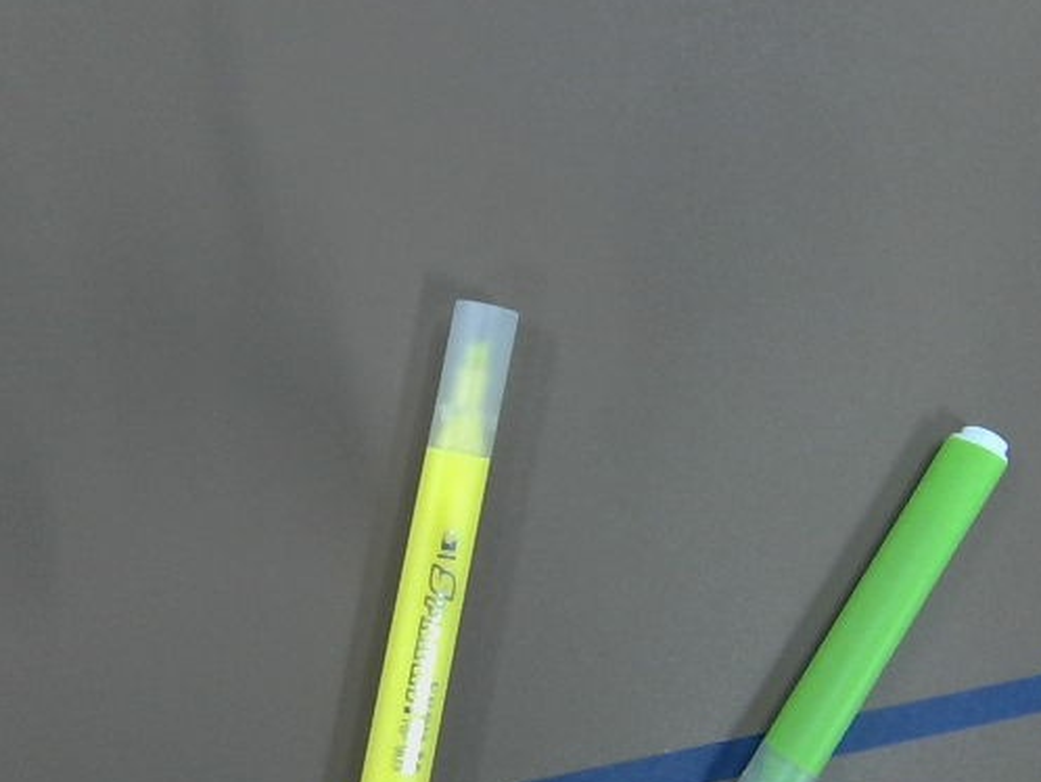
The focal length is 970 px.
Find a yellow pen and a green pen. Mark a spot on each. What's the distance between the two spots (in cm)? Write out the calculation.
Yellow pen: at (421, 647), depth ≈ 23.1 cm
Green pen: at (968, 465), depth ≈ 25.8 cm
Offset in the image plane ≈ 14.9 cm
Depth offset = 25.8 - 23.1 = 2.7 cm
Total distance = sqrt(offset in the image plane^2 + depth offset^2) = sqrt(14.9^2 + 2.7^2) = 15.1 cm
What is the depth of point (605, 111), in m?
0.25
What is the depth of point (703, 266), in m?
0.26
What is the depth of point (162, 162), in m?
0.23
